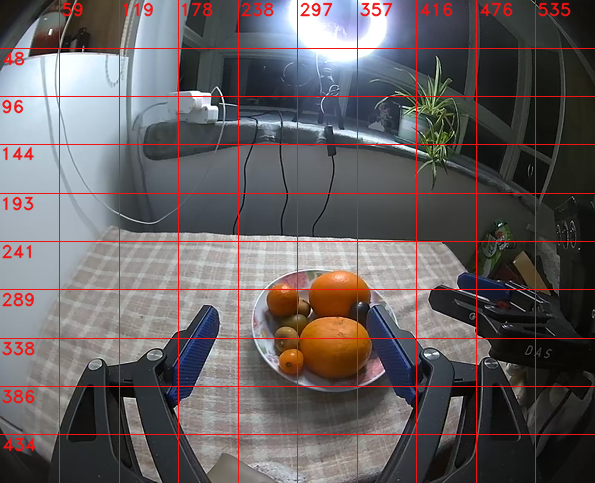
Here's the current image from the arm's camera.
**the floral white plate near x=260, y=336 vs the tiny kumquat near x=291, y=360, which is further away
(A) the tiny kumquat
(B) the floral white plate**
B

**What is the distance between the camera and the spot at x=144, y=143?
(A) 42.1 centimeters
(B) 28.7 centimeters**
A

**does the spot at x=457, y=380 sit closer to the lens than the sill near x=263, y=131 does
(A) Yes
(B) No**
A

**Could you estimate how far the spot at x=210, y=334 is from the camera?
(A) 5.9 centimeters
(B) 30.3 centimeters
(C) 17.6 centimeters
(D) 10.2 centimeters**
D

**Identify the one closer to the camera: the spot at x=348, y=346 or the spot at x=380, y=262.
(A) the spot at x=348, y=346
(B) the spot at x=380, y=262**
A

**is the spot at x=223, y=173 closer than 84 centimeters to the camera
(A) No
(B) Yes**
B

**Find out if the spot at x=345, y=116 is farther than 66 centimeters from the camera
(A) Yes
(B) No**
A

